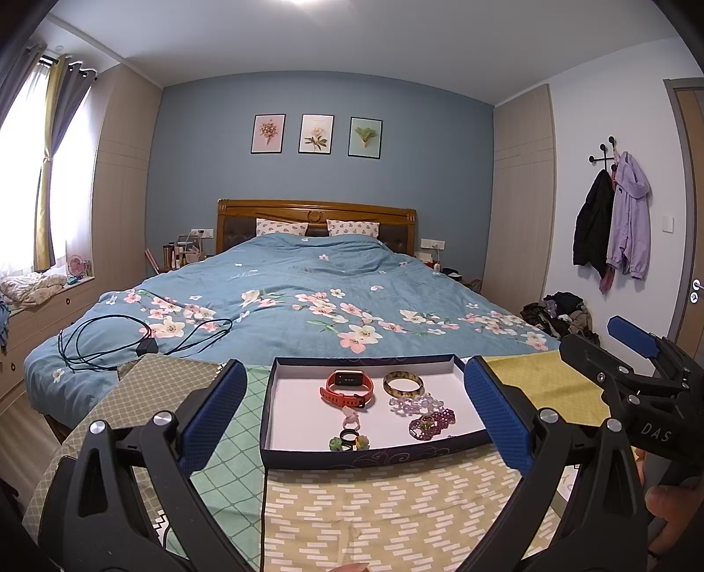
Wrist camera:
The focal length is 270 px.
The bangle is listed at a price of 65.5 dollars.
Operator: What distance separates the floral-quilted bed at (x=308, y=281) from the camera? In m, please. Format: JSON
Robot: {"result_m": 1.09}
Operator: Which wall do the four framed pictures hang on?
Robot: There are only three framed pictures, and they hang on the back wall above the headboard.
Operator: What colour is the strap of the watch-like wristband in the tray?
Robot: The strap is orange-red.
Operator: Tell me if the shallow navy tray at (x=439, y=450) is nearer to the camera than 0.1 m. Format: JSON
Robot: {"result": false}
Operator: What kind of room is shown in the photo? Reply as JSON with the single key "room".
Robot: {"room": "bedroom"}
Operator: Distance between the shallow navy tray at (x=439, y=450) and pixel (x=281, y=154) please
In m, please. Format: JSON
Robot: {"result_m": 2.52}
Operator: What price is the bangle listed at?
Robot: 65.5 dollars
